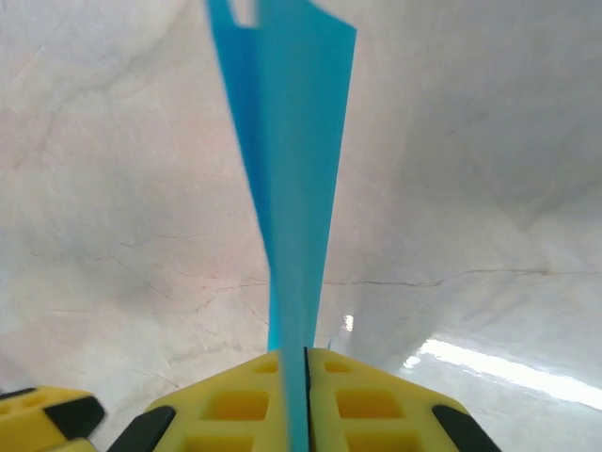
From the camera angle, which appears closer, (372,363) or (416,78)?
(416,78)

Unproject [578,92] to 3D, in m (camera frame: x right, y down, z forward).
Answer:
(0.086, -0.041, 0.112)

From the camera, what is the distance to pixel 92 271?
0.292 m

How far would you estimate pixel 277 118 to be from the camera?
73 millimetres

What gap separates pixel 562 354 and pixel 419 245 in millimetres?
61

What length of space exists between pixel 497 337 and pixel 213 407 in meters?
0.116

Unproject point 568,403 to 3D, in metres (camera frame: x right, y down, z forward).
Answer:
(0.097, 0.063, 0.131)

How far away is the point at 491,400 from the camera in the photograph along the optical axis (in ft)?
0.476

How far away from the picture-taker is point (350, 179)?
159 millimetres

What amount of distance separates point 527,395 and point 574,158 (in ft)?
0.287

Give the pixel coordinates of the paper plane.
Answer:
[292,179]

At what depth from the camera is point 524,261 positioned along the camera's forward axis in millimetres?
129

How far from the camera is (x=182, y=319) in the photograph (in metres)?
0.241

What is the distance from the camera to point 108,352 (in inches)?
12.01

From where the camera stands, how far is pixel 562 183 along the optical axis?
119 millimetres

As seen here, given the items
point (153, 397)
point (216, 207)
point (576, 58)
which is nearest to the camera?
point (576, 58)

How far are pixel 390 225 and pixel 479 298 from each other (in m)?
0.043

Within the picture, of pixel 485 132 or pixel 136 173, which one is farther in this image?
pixel 136 173
